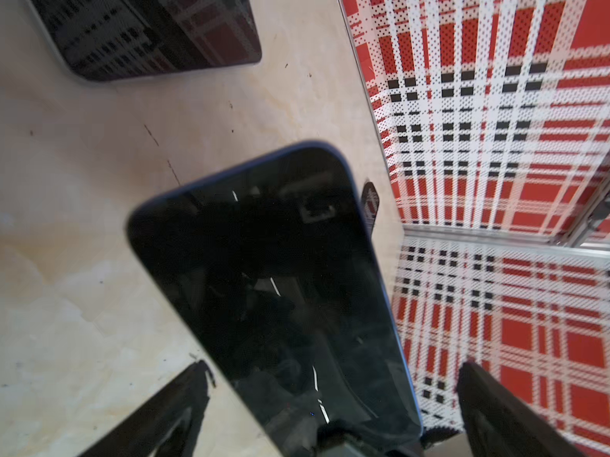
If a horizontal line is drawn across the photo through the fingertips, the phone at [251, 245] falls above it.
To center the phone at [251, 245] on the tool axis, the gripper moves 0.9 in to the left and 1.9 in up.
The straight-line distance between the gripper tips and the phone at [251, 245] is 2.1 in.
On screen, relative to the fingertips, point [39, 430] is lower.
